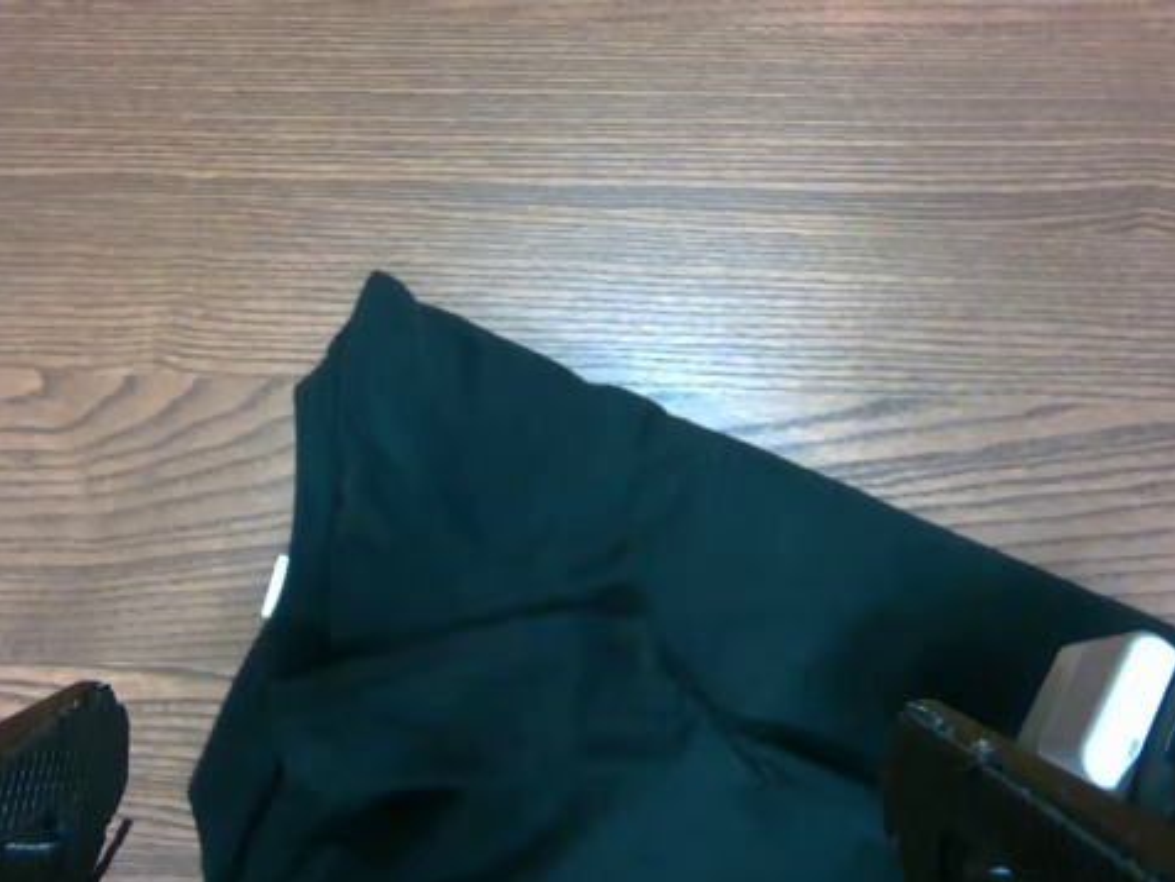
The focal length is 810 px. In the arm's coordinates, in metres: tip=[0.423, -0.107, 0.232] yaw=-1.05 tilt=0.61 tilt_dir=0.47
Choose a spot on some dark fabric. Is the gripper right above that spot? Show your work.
Dark fabric: pixel (603, 641)
Spot straight below the gripper: (485, 619)
Offset right in the picture: about 0.047 m
Offset up in the picture: about -0.008 m
Picture right, in the arm's axes = (cos(yaw), sin(yaw)) = (cos(-1.05), sin(-1.05)) = (0.498, -0.867)
Picture up, in the arm's axes = (-sin(yaw), cos(yaw)) = (0.867, 0.498)
Move = offset right * picture right + offset up * picture up = 0.047 * (0.498, -0.867) + (-0.008) * (0.867, 0.498) = (0.016, -0.045) m
Target = tip + move = (0.423, -0.107) + (0.016, -0.045) = (0.439, -0.152) m
Length of the move = sqrt(0.016^2 + (-0.045)^2) = 0.048 m
Lined up (within 0.02 m)? 0.048 >= 0.02, so no
